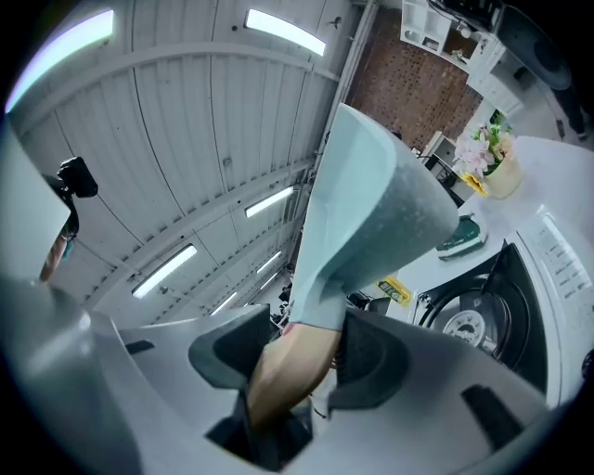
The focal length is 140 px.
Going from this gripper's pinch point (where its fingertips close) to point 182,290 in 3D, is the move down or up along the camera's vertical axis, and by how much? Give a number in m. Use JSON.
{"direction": "down", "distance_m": 1.197}

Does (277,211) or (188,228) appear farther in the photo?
(277,211)

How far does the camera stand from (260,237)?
4271 mm

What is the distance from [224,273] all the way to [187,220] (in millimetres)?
2120

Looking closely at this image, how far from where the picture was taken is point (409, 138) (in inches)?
75.26

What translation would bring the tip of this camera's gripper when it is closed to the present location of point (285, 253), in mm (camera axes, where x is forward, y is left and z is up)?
(5258, 560, -513)

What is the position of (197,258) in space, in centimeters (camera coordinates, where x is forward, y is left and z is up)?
(257.1, 217.9, -40.8)

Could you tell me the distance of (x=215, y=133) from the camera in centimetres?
139.3

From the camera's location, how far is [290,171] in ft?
9.84

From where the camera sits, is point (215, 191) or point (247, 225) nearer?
point (215, 191)

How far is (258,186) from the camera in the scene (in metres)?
2.53

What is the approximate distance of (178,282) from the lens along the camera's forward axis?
96.14 inches

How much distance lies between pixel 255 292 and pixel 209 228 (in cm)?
350.0

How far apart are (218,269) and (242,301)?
214.1 centimetres

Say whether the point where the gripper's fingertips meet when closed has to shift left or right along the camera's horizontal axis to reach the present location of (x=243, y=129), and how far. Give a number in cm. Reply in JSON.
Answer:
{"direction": "left", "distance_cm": 81.8}

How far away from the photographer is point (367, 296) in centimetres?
171.2

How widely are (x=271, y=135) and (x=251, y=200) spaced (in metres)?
1.39

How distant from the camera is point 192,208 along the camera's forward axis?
1853mm

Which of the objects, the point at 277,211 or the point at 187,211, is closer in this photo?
the point at 187,211

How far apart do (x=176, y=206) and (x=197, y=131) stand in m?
1.06

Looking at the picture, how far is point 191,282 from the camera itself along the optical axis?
111.51 inches

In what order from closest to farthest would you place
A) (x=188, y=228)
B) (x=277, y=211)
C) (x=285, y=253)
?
(x=188, y=228) → (x=277, y=211) → (x=285, y=253)

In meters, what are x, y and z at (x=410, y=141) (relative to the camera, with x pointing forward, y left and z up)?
(1.933, -2.110, 1.867)

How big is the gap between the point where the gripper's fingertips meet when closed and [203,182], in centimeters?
234.6

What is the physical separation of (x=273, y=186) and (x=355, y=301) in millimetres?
2918

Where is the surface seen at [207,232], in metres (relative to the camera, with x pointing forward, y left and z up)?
(2.421, 1.789, 0.131)

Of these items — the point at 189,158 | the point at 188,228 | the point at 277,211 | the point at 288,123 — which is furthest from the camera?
the point at 277,211
